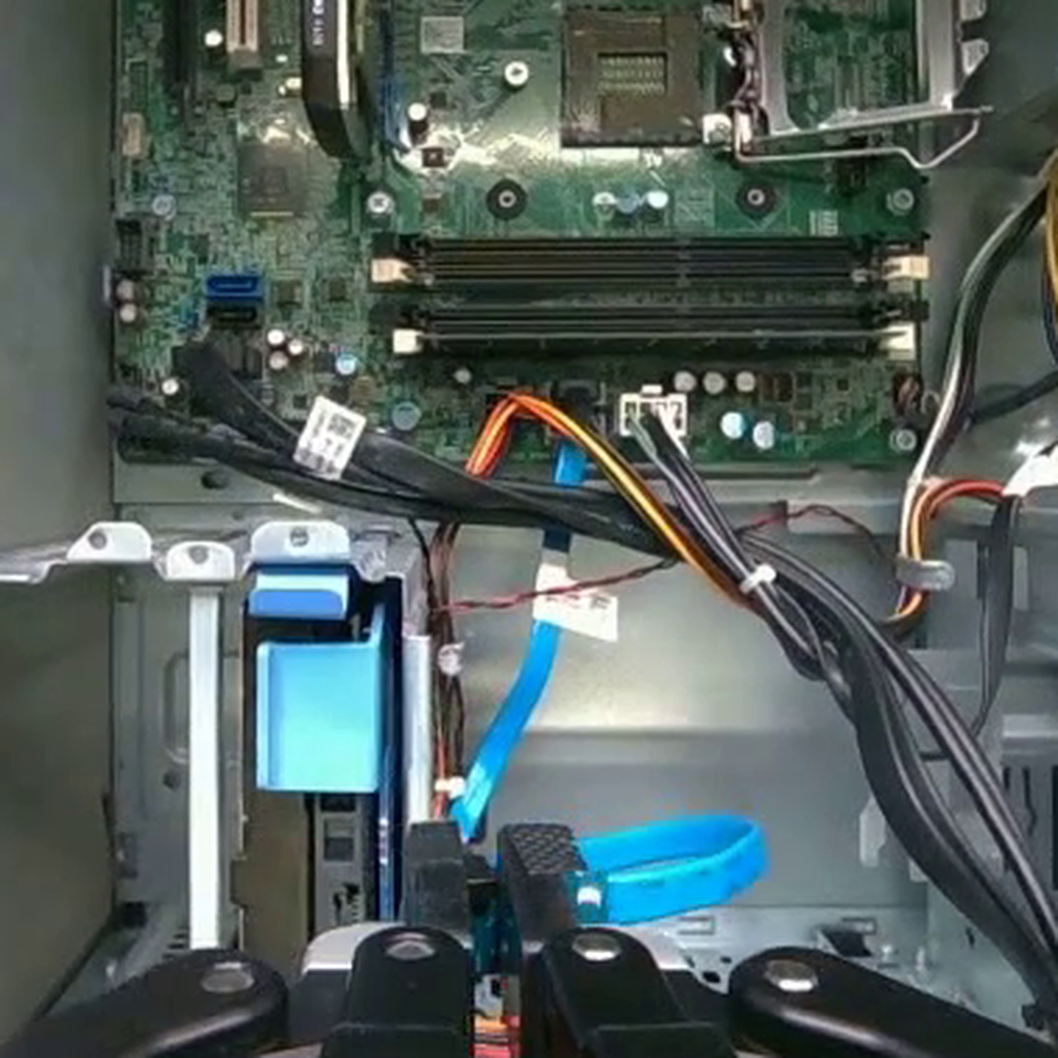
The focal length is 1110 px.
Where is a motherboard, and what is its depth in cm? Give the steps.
Pixel: (453, 85)
Opposite edges: (118, 117), (858, 117)
Apparent size = 858 - 118 = 740 px
True size ≈ 21.9 cm
Distance from the camera = focal length × true size / apparent size = 1110 × 21.9 / 740 = 32.9 cm
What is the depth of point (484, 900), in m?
0.151
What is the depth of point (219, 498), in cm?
34.7
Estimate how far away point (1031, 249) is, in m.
0.336
